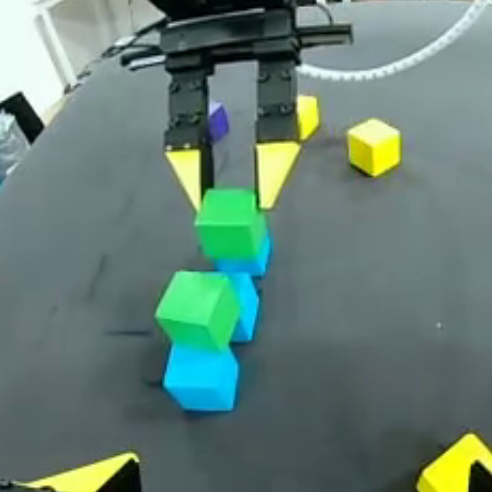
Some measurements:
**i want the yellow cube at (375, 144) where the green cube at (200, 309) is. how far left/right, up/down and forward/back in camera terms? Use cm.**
left 10.4, down 12.0 and back 10.8

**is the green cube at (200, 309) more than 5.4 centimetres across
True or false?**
false

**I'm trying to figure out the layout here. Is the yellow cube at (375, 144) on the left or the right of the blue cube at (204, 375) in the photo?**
right

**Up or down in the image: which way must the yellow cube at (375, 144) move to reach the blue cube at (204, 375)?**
down

